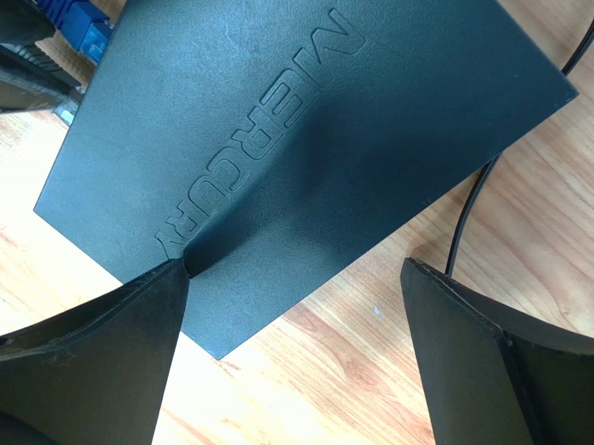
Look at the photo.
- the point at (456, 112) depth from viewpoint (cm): 9.8
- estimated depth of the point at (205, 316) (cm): 16.1
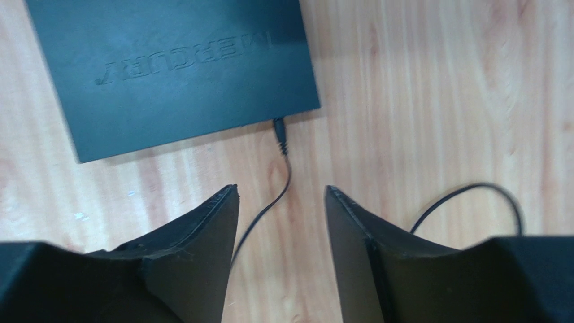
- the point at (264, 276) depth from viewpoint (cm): 22.7
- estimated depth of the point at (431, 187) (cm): 23.3
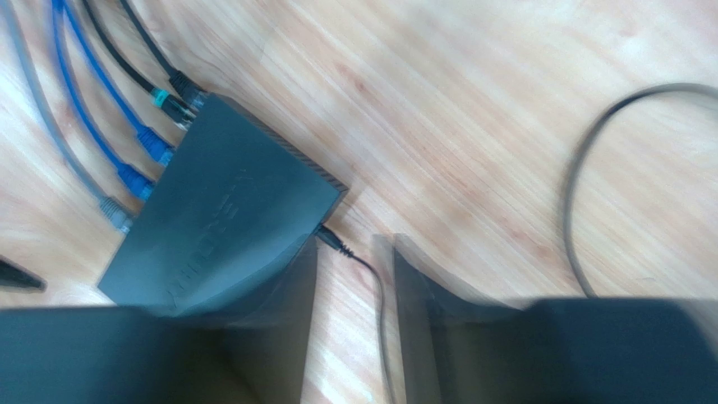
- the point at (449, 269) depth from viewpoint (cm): 22.0
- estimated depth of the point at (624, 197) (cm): 19.6
